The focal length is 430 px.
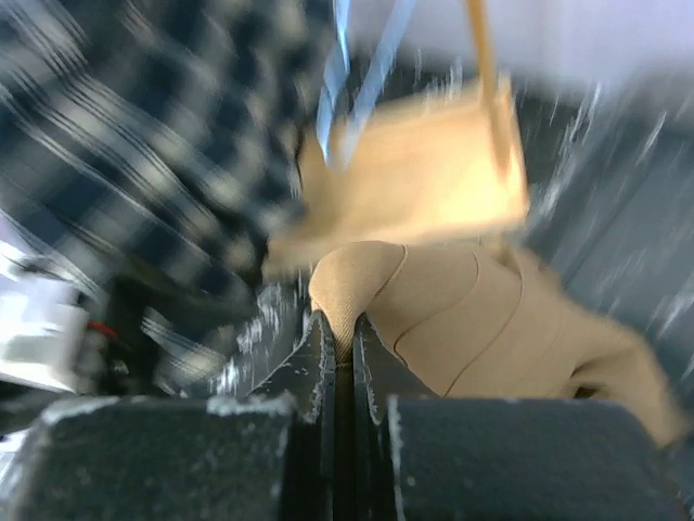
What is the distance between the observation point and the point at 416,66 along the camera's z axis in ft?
2.54

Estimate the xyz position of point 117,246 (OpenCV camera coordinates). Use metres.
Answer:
(-0.216, -0.017, 0.390)

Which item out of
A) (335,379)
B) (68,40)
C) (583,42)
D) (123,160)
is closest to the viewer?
(335,379)

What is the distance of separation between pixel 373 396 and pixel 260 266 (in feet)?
1.89

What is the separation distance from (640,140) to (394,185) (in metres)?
0.34

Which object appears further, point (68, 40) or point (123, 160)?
point (123, 160)

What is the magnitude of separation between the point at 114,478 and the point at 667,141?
0.69 metres

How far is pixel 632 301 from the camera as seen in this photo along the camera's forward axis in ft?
1.62

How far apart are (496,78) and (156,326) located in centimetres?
41.6

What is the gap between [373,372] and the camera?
9.0 cm

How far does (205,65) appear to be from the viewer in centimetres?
45.9

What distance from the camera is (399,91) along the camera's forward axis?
30.25 inches

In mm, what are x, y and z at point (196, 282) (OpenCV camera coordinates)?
(-175, 20, 480)

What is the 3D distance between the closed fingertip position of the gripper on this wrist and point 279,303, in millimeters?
562

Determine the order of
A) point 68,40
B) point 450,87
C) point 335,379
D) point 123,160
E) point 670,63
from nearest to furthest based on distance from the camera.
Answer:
1. point 335,379
2. point 68,40
3. point 123,160
4. point 670,63
5. point 450,87

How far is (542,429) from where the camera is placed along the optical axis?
32mm

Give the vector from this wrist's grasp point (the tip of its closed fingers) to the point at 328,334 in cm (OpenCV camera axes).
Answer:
(-0.5, 0.0, -3.3)

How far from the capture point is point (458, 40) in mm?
709

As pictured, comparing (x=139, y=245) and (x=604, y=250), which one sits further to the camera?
(x=604, y=250)

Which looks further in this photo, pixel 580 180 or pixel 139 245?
pixel 580 180

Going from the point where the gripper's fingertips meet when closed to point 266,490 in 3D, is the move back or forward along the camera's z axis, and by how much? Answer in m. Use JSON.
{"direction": "back", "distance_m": 0.117}

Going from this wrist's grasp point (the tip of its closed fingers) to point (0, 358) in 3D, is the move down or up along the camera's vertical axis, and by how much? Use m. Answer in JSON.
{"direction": "down", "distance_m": 0.032}

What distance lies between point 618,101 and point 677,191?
0.16m

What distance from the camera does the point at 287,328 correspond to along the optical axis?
673 millimetres

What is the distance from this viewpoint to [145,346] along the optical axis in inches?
12.78

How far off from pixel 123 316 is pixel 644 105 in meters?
0.68

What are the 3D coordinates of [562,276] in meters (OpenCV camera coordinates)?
(0.268, 0.014, 0.538)
